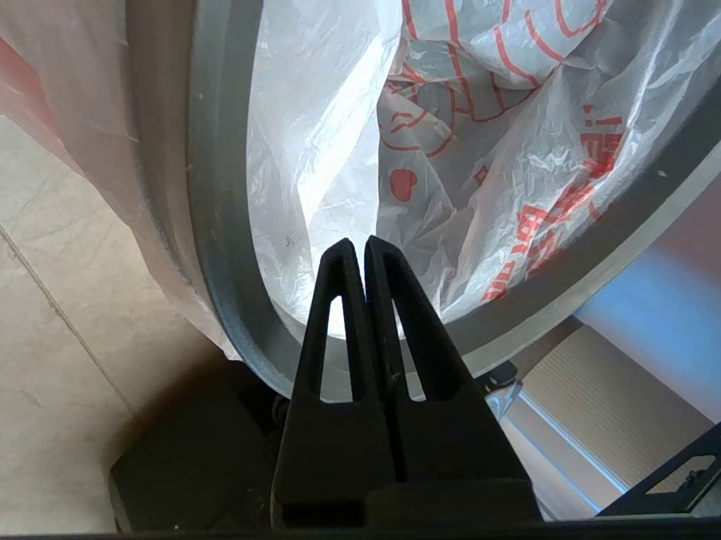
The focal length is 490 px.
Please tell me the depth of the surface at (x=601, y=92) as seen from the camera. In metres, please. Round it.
0.21 m, roughly.
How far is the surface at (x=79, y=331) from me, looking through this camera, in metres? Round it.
Maybe 0.43 m.
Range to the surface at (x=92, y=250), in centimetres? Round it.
Looks like 39 cm.
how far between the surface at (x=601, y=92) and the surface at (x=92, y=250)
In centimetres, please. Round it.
My estimate is 37 cm.
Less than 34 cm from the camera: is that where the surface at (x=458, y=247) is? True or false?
true
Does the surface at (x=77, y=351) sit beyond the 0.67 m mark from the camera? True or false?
false
